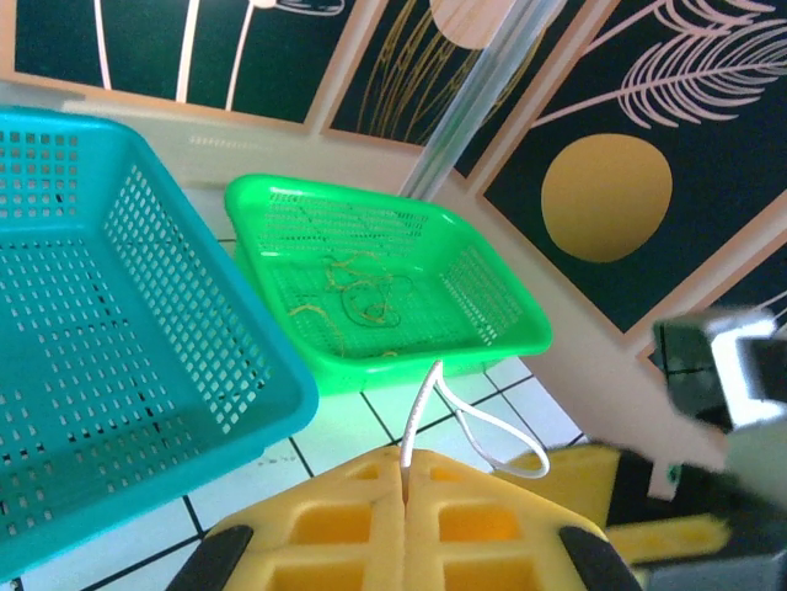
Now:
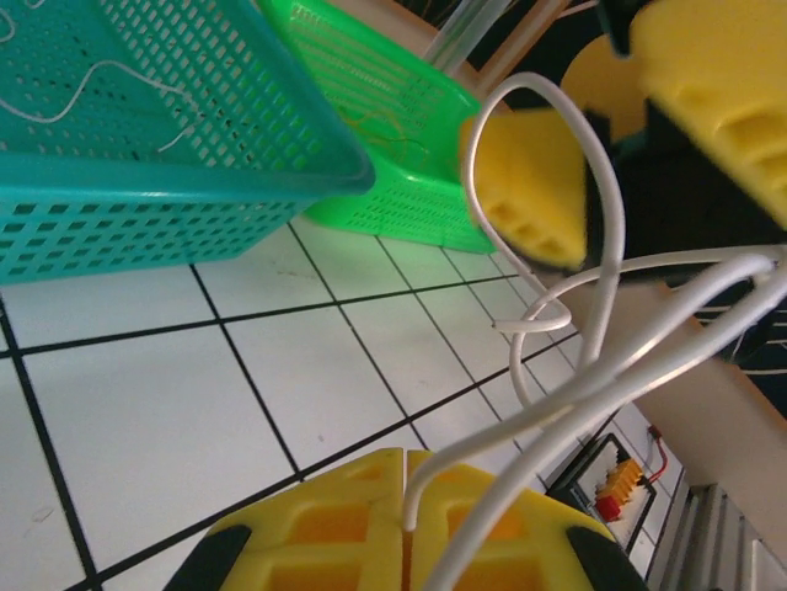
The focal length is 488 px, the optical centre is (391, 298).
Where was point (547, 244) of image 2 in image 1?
hidden
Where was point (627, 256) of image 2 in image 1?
hidden
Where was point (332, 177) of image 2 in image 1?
[272, 427]
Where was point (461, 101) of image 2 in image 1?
[446, 221]
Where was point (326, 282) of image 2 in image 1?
[304, 459]
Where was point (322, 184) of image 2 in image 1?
[261, 440]
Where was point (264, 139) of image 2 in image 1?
[233, 361]
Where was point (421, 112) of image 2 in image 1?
[408, 238]
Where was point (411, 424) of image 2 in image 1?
out of view
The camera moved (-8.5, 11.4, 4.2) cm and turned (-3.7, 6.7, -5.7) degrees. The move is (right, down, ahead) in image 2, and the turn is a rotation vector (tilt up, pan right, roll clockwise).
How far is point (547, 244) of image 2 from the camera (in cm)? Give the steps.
Same point in image 1: hidden, so can't triangulate
Depth by eye ≈ 16.8 cm
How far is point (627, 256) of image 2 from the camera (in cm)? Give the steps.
Same point in image 1: hidden, so can't triangulate
Depth by eye ≈ 17.5 cm
